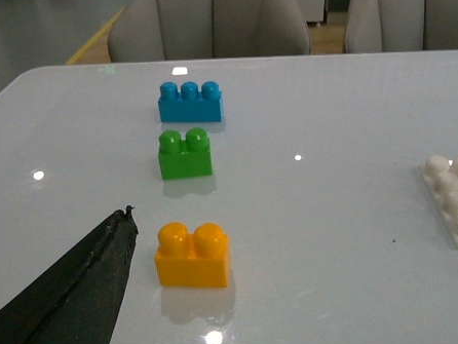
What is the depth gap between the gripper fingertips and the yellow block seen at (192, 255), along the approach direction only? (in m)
0.179 metres
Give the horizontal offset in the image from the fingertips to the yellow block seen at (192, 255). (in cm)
left: 6.2 centimetres
